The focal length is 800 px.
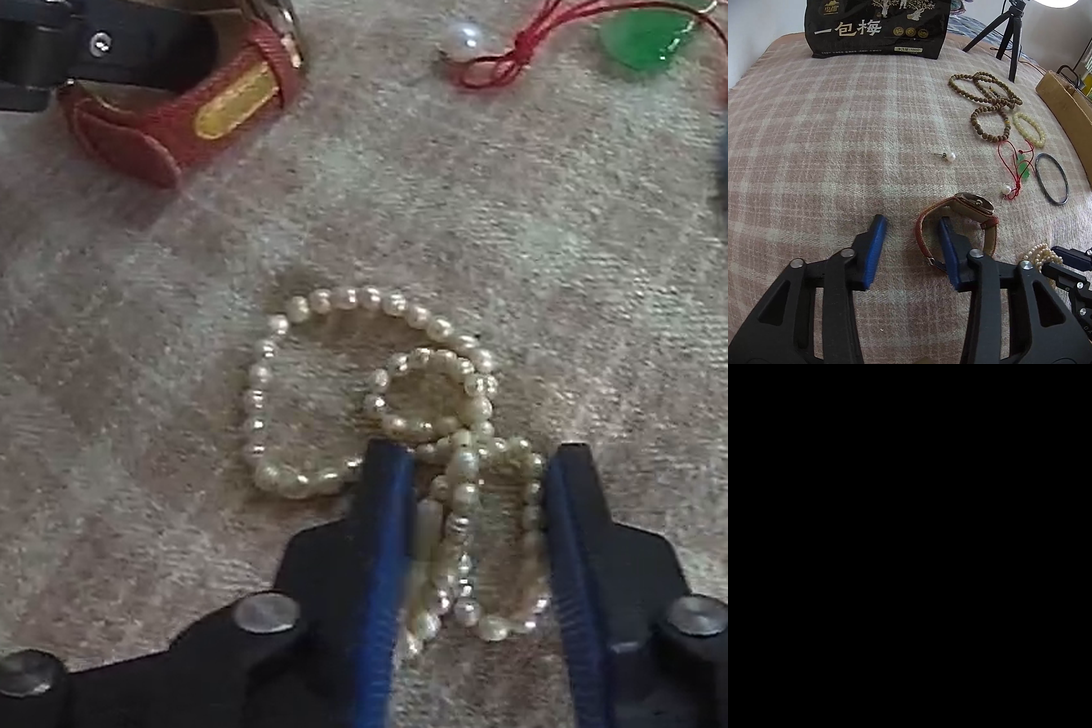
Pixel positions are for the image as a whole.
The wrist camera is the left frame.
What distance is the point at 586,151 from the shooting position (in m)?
0.144

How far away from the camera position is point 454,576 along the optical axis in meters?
0.117

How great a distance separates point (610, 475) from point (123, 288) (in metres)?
0.098

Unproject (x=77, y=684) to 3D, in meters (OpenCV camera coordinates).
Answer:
(-0.030, 0.033, 0.073)

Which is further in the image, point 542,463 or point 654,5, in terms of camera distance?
point 654,5

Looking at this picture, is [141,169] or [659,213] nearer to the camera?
[659,213]

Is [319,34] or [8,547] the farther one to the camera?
[319,34]

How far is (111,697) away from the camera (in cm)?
7.2

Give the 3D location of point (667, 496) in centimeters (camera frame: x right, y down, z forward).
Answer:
(4.6, 2.2, 11.6)

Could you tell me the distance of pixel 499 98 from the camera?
0.154 metres

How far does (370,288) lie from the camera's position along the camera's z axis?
0.142m

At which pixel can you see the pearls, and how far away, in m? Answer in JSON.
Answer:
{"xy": [317, 390], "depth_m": 0.136}

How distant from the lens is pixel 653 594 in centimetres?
8.0

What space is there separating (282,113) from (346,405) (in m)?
0.069

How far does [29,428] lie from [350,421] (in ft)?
0.212

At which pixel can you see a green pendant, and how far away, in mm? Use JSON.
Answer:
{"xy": [643, 40], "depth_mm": 150}

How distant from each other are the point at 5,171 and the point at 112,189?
0.035 m

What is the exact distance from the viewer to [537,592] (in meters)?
0.115

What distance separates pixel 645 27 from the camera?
0.151m

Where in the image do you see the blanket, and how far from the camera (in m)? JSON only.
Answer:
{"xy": [5, 390], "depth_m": 0.150}
